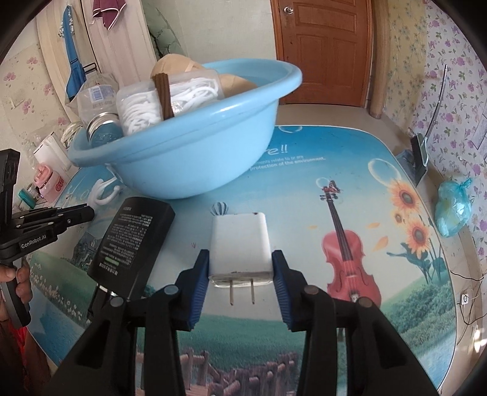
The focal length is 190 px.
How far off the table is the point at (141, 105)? 9.9 centimeters
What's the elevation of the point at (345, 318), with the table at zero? 4.7 centimeters
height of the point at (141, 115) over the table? 9.4 centimeters
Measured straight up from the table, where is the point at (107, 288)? 2.2 centimeters
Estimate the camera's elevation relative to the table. 12.7 centimeters
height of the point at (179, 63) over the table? 11.6 centimeters
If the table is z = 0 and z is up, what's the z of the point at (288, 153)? 0.0 centimeters
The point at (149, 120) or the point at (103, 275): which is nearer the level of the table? The point at (103, 275)
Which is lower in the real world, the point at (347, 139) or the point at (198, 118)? The point at (347, 139)
